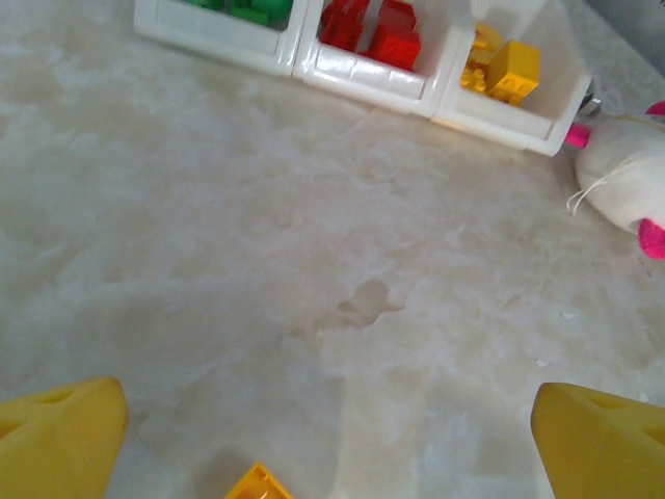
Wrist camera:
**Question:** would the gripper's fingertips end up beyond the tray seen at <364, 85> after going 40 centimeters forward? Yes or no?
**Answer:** yes

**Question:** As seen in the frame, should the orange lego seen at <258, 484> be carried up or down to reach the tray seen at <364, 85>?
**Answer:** up

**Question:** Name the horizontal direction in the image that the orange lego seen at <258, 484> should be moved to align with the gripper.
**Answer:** right

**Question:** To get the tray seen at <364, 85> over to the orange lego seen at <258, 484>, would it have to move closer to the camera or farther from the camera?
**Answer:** closer

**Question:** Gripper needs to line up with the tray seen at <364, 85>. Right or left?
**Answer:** right

